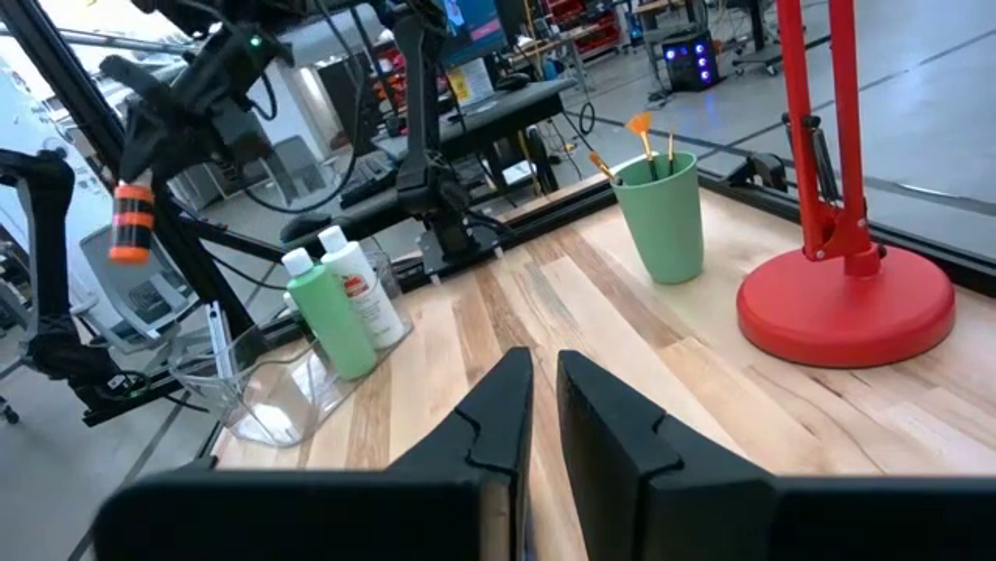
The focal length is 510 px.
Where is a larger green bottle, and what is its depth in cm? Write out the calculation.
Position in the image: (319, 296)
Edges: (294, 252), (364, 375)
Apparent size = sqrt((364 - 294)^2 + (375 - 252)^2) = 142 px
Real size: about 16.6 cm
Depth = focal length * real size / apparent size = 510 * 16.6 / 142 = 59.6 cm
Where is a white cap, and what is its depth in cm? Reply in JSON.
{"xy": [299, 264], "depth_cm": 56.8}
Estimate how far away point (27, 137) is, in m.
3.374
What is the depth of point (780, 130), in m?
3.220
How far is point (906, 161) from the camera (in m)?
2.392
